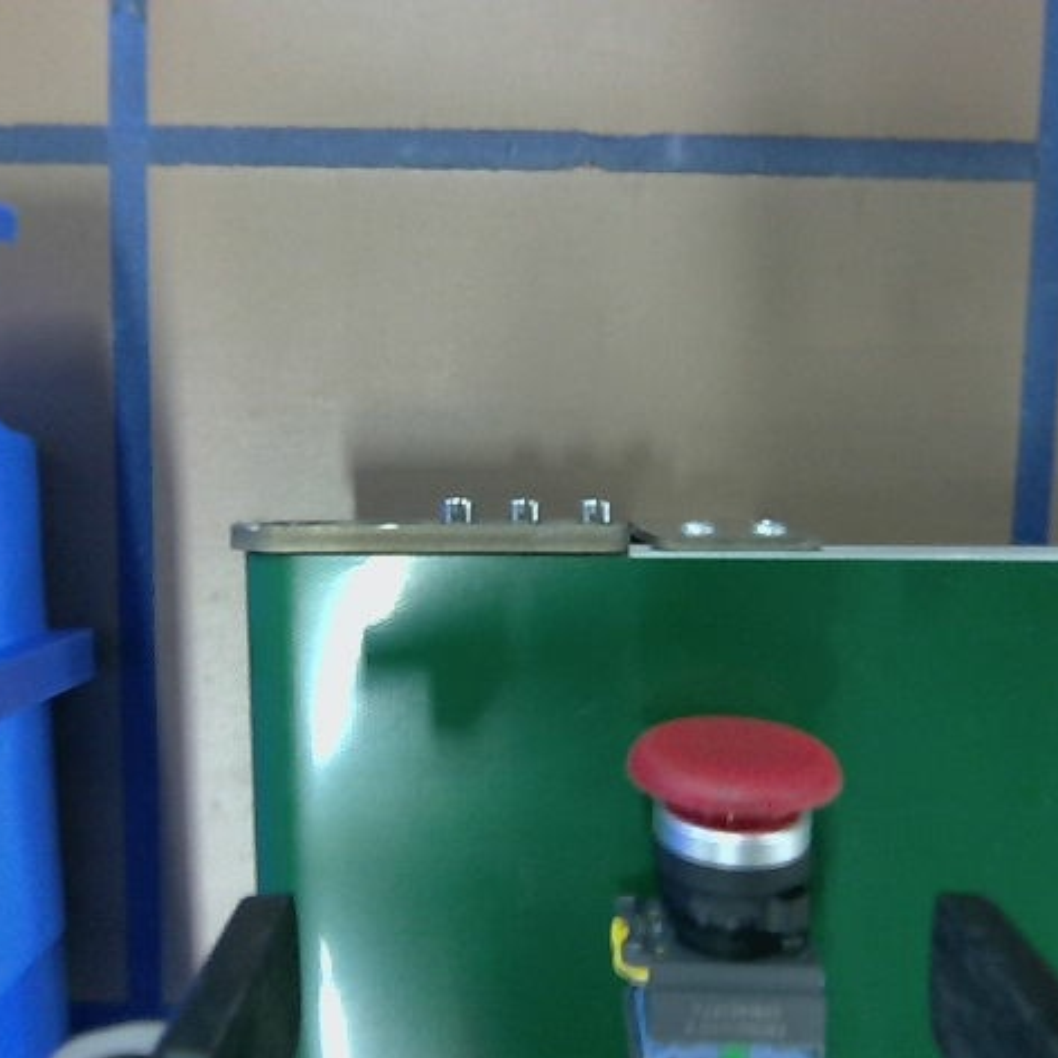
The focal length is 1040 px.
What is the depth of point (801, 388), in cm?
27.4
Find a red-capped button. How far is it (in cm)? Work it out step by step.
Position in the image: (740, 774)
Endpoints: (628, 773), (841, 773)
Size in the image = 841 - 628 = 213 px
True size: about 4.3 cm
Depth = focal length * true size / size in the image = 1040 * 4.3 / 213 = 21.0 cm
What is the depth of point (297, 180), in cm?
27.0
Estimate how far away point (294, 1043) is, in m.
0.144
